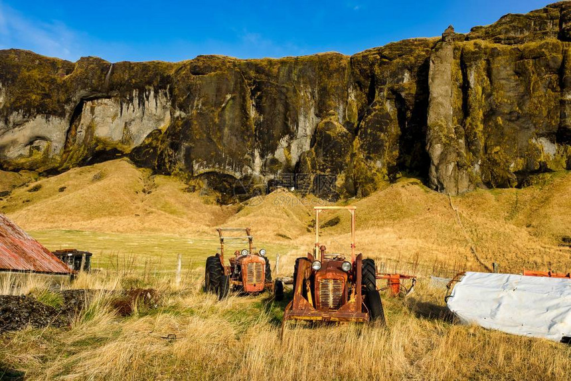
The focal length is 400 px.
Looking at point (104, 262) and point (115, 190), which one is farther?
point (115, 190)

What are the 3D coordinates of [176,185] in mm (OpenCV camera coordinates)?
(-18983, -813, 70062)

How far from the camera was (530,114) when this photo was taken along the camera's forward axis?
57969mm

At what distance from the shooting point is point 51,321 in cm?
778

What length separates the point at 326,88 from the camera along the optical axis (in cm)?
7594

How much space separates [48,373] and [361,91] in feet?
248

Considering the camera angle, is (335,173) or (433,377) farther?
(335,173)

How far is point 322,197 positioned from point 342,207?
5615 cm

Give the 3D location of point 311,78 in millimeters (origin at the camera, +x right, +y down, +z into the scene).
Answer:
(5012, -21442, 76562)

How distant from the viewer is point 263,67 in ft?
257

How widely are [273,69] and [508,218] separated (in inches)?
1955

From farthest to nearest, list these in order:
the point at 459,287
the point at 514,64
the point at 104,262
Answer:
the point at 514,64 > the point at 104,262 > the point at 459,287

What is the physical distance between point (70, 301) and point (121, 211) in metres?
52.5

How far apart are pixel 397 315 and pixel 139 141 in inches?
2998

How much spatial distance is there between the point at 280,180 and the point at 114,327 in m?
64.0

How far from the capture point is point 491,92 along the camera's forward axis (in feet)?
200

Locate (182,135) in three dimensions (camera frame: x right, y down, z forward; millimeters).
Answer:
(-18994, -10081, 74188)

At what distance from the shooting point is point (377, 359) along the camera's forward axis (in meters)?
6.24

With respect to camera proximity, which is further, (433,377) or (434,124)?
(434,124)

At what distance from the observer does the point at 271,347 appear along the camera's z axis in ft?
22.4

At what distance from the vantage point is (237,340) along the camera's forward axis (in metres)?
7.50

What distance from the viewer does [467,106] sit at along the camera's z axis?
6191cm

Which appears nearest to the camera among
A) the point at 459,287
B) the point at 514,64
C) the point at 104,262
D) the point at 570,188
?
the point at 459,287
